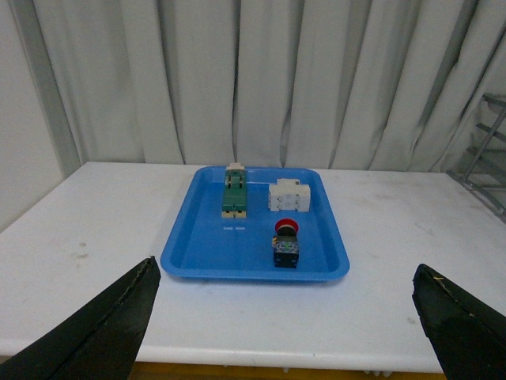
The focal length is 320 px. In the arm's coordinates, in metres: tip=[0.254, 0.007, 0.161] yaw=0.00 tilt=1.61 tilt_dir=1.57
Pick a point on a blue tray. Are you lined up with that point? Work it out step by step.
Blue tray: pixel (198, 246)
Spot straight below the gripper: below the image
Gap right in the image ~ -0.090 m
Gap up in the image ~ 0.331 m
Image right, in the arm's axes = (cos(yaw), sin(yaw)) = (cos(0.00), sin(0.00)) = (1.000, 0.000)
Image up, in the arm's axes = (-sin(yaw), cos(yaw)) = (0.000, 1.000)
Move = gap right * image right + gap up * image up = -0.090 * (1.000, 0.000) + 0.331 * (0.000, 1.000) = (-0.090, 0.331) m
New position = tip + move = (0.254, 0.007) + (-0.090, 0.331) = (0.164, 0.338) m
Length of the move = sqrt((-0.090)**2 + 0.331**2) = 0.343 m
Lined up (within 0.02 m)? 0.343 >= 0.02, so no
